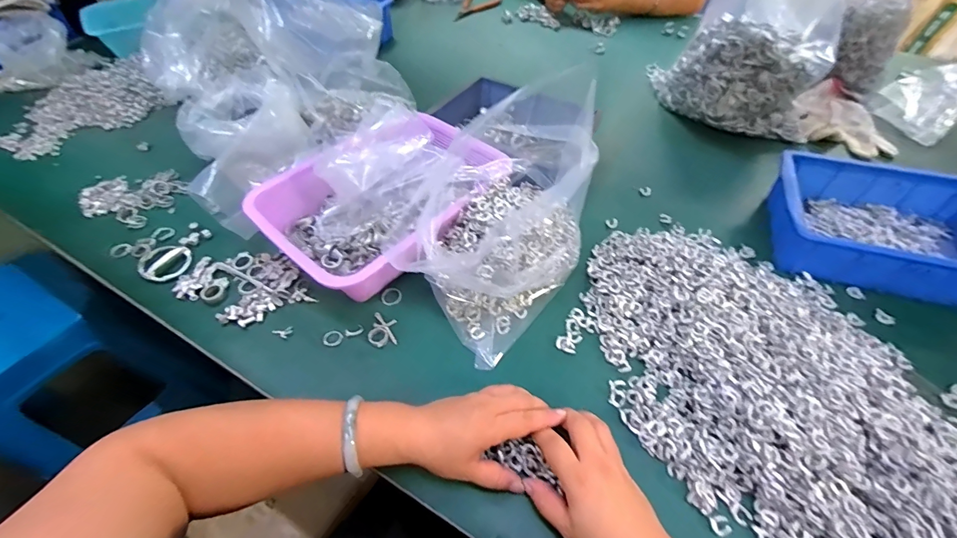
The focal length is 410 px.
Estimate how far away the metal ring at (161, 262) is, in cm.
55.8
